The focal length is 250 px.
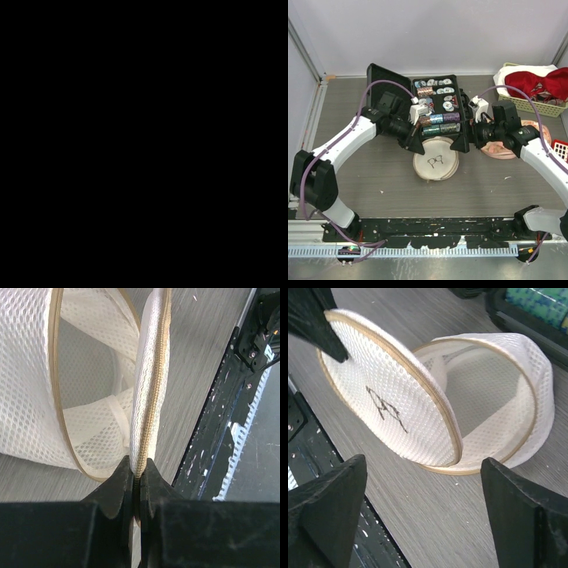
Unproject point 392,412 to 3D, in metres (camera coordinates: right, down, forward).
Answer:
(-0.029, -0.013, 0.211)

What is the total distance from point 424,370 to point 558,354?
0.171 meters

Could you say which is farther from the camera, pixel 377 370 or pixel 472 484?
pixel 472 484

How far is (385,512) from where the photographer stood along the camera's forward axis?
0.375 metres

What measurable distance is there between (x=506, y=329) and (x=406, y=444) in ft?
0.626

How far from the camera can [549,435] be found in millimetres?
290

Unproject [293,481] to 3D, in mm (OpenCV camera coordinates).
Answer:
(-249, 98, 464)

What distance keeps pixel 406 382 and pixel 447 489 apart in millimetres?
210

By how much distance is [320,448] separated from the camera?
0.447 meters

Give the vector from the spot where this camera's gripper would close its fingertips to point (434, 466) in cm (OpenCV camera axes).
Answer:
(0.9, 1.5, 7.9)

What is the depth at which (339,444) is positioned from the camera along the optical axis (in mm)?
429

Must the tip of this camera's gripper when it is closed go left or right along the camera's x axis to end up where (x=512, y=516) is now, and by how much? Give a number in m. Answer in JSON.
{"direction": "right", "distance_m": 0.035}

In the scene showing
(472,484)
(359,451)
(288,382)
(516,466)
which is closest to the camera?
(516,466)

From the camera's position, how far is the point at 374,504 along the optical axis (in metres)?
0.384

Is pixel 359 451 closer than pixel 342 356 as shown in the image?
No

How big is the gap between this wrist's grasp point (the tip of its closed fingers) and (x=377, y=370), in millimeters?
76

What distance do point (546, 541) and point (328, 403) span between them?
1.453ft

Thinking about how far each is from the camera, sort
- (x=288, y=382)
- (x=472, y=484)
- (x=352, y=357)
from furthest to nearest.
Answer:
(x=288, y=382), (x=472, y=484), (x=352, y=357)

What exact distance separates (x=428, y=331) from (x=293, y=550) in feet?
1.168

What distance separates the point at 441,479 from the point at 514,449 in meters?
0.129

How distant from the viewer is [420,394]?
163mm

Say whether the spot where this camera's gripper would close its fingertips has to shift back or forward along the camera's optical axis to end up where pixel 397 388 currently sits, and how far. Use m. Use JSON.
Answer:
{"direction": "forward", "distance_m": 0.028}

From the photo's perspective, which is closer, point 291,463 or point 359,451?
point 359,451

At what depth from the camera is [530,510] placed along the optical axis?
0.260 ft

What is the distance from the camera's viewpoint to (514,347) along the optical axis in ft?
0.713

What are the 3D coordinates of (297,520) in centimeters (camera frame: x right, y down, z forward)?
(-3.7, 2.6, 7.1)

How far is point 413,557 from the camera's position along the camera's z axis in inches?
13.69
